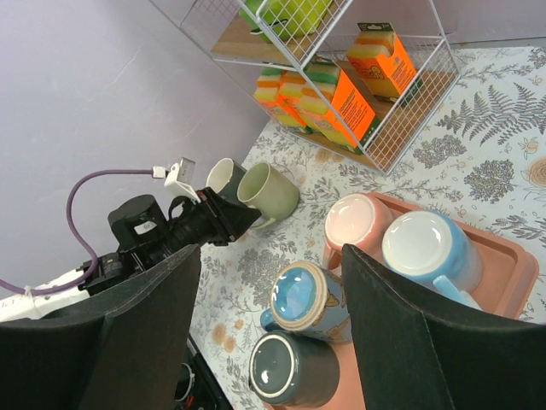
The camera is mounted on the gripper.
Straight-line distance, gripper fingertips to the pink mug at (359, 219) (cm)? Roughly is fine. About 28 centimeters straight-line.
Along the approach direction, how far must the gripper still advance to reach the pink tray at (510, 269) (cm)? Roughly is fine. Estimated 10 centimeters.
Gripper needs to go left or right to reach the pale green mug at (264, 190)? Easy: left.
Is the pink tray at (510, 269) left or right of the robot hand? Should be right.
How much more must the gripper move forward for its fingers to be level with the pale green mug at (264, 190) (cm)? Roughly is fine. The pale green mug at (264, 190) is 32 centimeters ahead.
